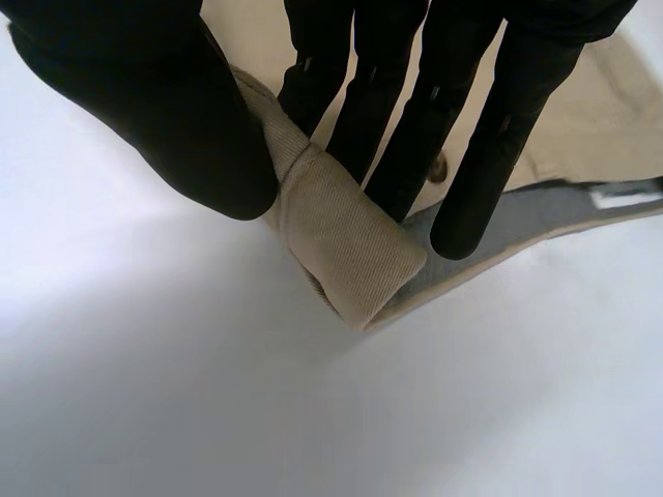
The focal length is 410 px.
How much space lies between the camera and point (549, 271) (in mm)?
247

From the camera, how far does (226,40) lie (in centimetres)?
22.5

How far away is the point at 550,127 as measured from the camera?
28.1cm

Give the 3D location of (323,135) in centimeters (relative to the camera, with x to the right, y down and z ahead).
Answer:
(-0.2, -6.0, 22.3)

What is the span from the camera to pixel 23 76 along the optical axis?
0.630 feet

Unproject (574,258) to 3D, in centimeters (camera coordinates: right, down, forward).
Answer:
(15.5, 0.8, 25.5)

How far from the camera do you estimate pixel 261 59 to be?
8.95 inches

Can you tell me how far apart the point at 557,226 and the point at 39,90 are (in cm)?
29.7

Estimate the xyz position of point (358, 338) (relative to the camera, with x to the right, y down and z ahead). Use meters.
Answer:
(0.015, 0.046, 0.202)

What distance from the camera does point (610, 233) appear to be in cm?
26.9

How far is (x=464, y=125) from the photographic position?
0.841 feet

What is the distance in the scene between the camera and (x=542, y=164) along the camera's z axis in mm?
267

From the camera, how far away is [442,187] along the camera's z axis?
0.784ft
